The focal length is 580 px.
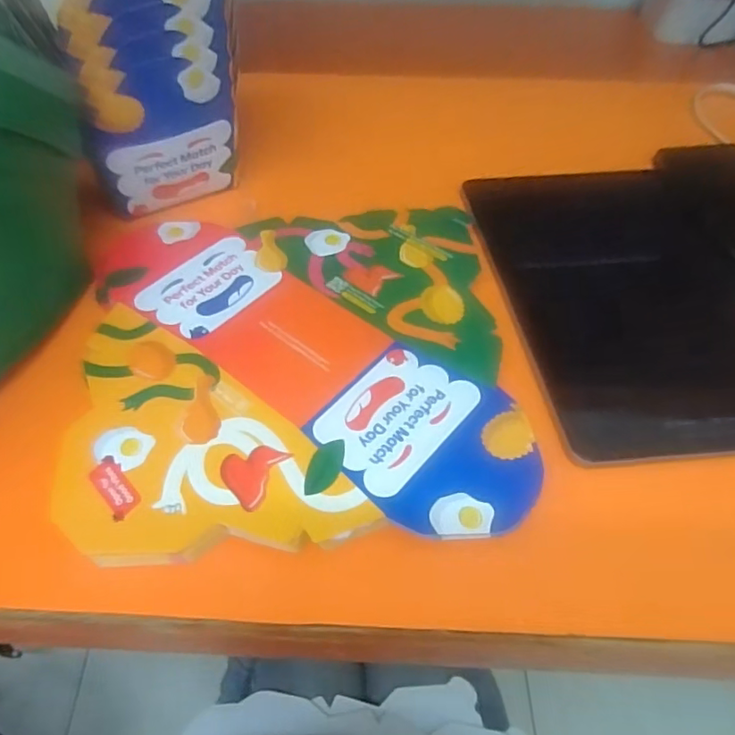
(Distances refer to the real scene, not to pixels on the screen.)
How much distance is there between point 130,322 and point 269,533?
0.164 metres

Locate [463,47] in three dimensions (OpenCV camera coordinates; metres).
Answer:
(0.119, -0.410, 0.802)

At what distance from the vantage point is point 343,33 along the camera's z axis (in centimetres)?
80.4

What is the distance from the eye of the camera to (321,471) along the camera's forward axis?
0.298m

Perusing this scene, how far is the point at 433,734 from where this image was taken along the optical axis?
448mm

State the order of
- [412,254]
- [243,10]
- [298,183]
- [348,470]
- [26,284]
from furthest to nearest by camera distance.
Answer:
1. [243,10]
2. [298,183]
3. [412,254]
4. [26,284]
5. [348,470]

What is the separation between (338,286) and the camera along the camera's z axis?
382mm

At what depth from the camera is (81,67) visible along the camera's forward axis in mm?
326

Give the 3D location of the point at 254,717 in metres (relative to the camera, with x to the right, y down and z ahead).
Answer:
(-0.092, 0.281, 0.441)

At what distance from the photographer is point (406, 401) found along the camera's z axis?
330 mm

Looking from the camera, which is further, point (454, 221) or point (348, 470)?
point (454, 221)

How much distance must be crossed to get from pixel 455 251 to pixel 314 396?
0.151 metres

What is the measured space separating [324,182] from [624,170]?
241 mm

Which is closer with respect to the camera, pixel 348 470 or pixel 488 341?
pixel 348 470

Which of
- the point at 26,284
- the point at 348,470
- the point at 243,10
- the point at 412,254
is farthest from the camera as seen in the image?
the point at 243,10

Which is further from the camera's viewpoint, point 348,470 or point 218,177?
point 218,177

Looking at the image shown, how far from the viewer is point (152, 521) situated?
273mm

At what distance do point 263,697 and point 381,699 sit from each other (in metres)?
0.102

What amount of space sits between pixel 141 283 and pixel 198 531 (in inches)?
7.00

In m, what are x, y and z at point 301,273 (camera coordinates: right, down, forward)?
(-0.046, -0.061, 0.386)

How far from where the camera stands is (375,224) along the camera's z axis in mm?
424

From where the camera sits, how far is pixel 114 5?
0.308 metres

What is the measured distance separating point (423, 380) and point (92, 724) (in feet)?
3.040
